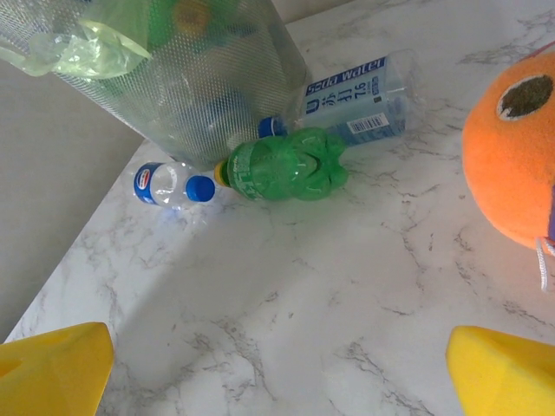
Operator: Which of the orange fish toy or the blue cap at (200,189) could the wrist camera touch with a longer straight move?
[a] the orange fish toy
[b] the blue cap
Robot: [b]
Operator: If a finger tracing straight across the picture must touch the blue cap at (200,189) before the green bottle at (287,165), does it start from the right or left?
[a] left
[b] right
Robot: [a]
Operator: Which way does the blue cap at (200,189) slide in the picture if it's pulled away from the green bottle at (287,165), left or right?
[a] right
[b] left
Robot: [b]
Operator: Of the statements the green bottle at (287,165) is nearer or the orange fish toy is nearer, regarding closeness to the lens, which one holds?
[a] the orange fish toy is nearer
[b] the green bottle is nearer
Robot: [a]
